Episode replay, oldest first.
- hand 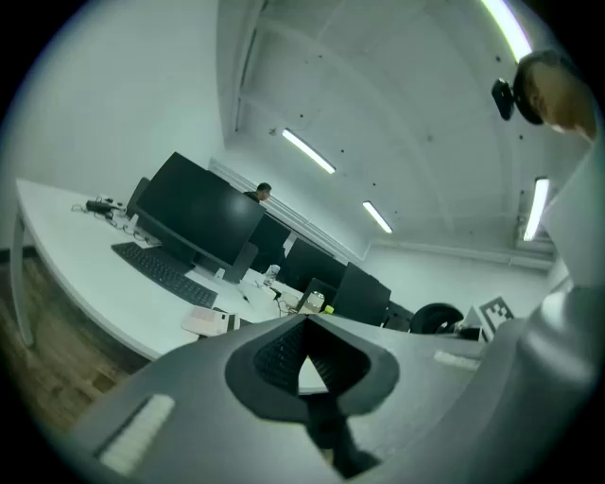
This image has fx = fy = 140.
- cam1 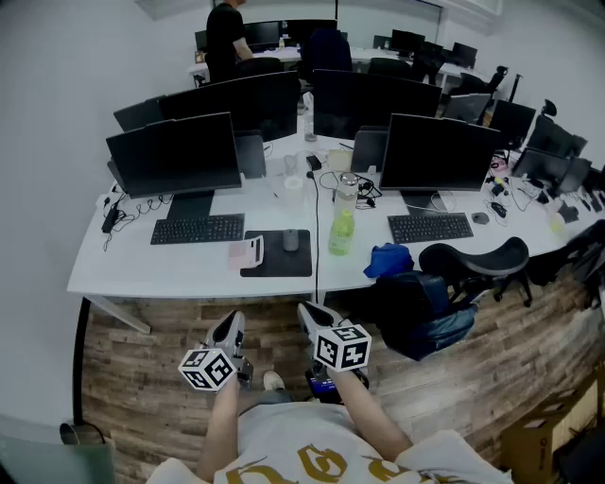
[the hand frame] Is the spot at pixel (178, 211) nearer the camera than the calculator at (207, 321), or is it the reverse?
That's the calculator at (207, 321).

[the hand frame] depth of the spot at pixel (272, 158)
Looks like 3.01 meters.

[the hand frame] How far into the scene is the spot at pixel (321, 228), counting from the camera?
3.42 meters or so.

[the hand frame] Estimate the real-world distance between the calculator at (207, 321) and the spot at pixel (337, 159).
About 3.08 meters apart.

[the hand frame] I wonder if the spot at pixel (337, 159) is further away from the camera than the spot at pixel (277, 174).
no

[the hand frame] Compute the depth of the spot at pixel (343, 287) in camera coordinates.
Close to 0.75 meters.

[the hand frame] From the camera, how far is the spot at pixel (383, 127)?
The camera is 1.58 meters from the spot at pixel (383, 127).

